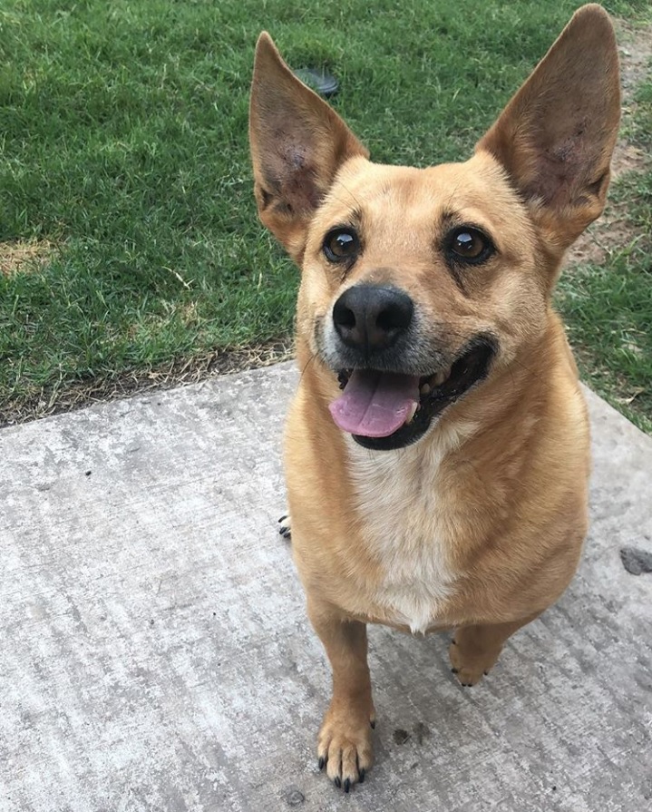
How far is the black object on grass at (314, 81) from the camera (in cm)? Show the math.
Endpoints: (303, 67), (337, 94)
Real size ~ 5.3 cm
Size in pixels = sqrt((337 - 303)**2 + (94 - 67)**2) = 43 px
Focal length ~ 790 px
Distance = focal length * real size / size in pixels = 790 * 5.3 / 43 = 97.4 cm
